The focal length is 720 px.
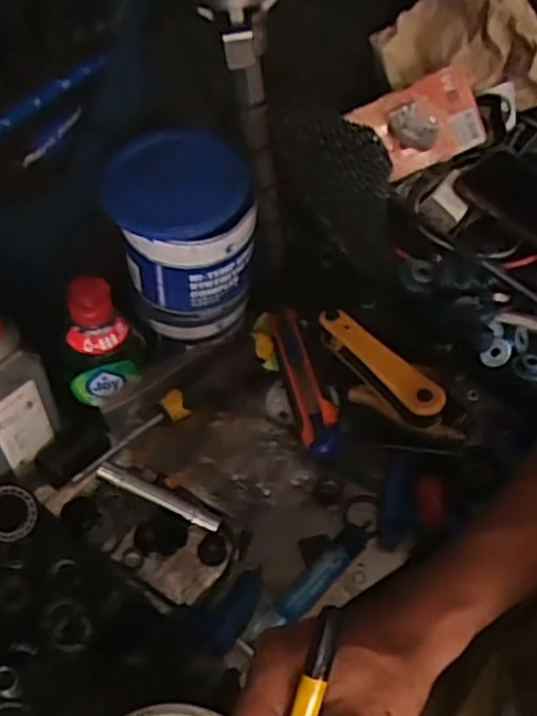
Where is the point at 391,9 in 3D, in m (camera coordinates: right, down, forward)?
(0.135, -0.382, 0.851)

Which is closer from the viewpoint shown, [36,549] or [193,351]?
[36,549]

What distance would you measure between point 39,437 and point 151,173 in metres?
0.217

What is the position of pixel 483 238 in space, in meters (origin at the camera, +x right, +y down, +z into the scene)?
(0.196, -0.107, 0.685)

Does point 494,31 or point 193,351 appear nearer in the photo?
point 193,351

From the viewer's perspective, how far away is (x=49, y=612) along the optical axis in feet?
1.694

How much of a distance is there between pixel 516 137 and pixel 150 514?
0.509 metres

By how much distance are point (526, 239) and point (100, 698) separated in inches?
20.55

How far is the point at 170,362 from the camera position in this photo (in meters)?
0.605

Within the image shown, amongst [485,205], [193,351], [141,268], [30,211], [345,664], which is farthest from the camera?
[485,205]

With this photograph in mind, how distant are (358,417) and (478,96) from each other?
1.117 ft

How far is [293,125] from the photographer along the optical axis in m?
0.565

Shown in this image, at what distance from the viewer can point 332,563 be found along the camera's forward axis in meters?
0.538

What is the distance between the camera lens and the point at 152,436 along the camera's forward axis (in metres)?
0.591

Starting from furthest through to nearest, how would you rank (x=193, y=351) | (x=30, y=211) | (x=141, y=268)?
(x=193, y=351), (x=141, y=268), (x=30, y=211)

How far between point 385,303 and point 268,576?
0.833 ft

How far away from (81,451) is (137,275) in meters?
0.151

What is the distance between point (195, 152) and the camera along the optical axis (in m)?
0.542

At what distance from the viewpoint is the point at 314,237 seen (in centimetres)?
63.9

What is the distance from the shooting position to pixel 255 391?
624 millimetres

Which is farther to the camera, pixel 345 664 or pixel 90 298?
pixel 90 298

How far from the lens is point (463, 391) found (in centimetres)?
59.1

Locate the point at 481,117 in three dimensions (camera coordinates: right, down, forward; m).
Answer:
(0.203, -0.227, 0.729)
